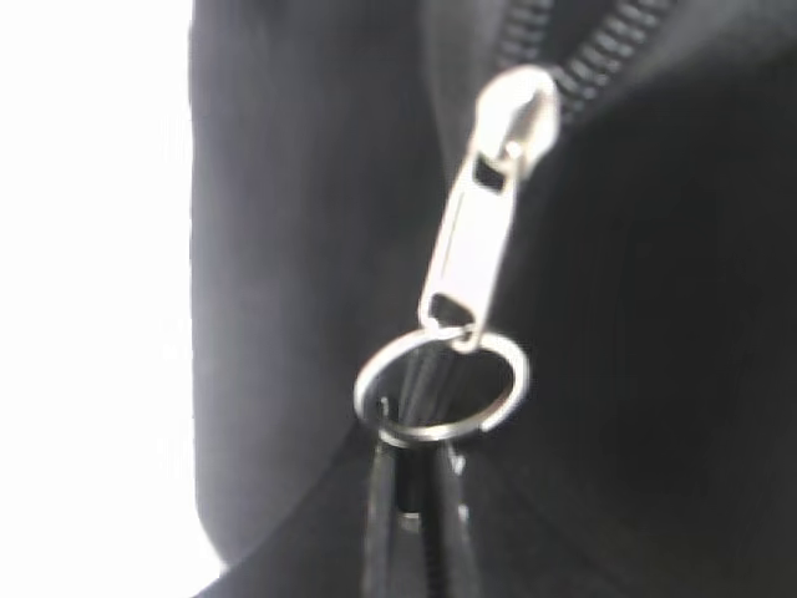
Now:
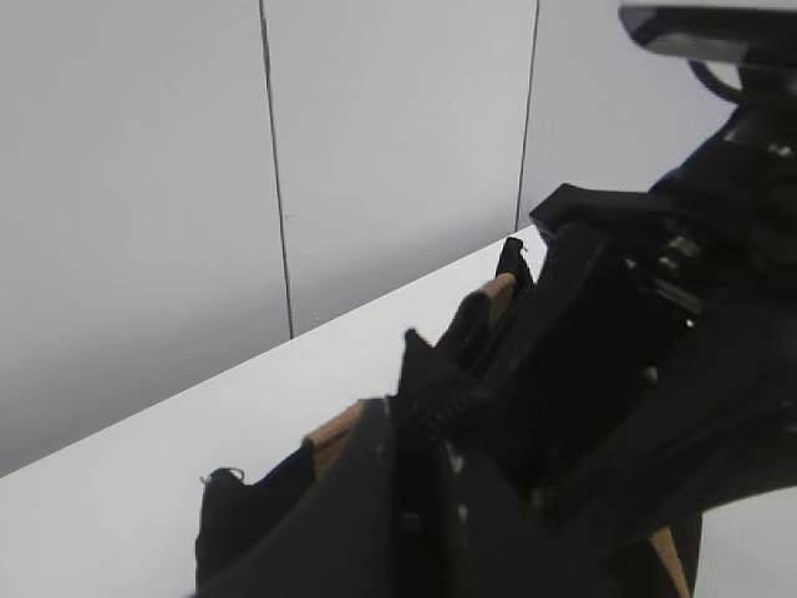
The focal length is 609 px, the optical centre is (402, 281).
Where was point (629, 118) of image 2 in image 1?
out of view
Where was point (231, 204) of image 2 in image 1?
out of view
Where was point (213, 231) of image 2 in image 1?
out of view
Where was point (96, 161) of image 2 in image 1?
out of view
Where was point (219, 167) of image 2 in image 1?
out of view
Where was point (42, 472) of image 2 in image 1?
out of view
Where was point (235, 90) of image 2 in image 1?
out of view
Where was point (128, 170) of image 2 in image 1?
out of view
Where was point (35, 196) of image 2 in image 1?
out of view
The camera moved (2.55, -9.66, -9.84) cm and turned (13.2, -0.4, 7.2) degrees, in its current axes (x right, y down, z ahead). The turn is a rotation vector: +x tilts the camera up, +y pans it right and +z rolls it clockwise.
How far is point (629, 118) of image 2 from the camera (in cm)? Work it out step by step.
In image 1: out of view, so can't triangulate
Estimated depth ≈ 74.5 cm
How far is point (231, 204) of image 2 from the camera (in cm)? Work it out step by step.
In image 1: out of view, so can't triangulate
Estimated depth ≈ 55.2 cm
